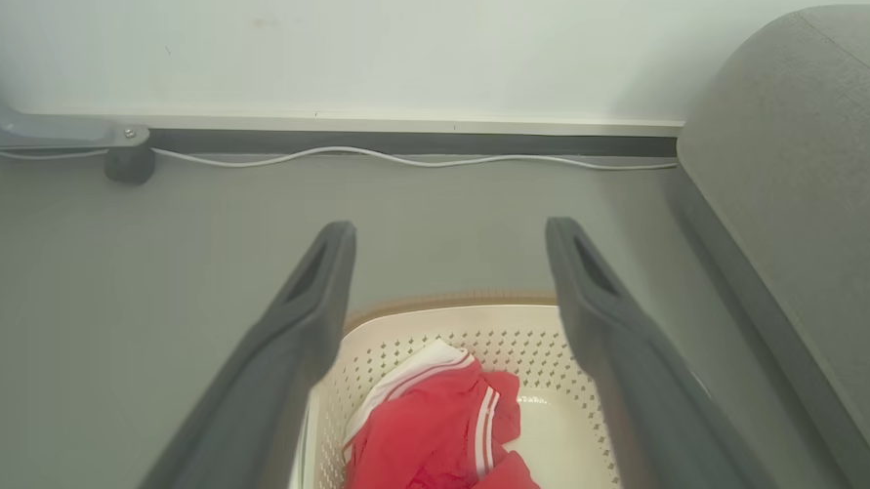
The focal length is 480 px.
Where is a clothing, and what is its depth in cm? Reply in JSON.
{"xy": [432, 460], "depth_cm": 43.3}
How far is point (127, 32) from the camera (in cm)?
60.4
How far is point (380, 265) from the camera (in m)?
0.64
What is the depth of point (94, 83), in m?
0.65
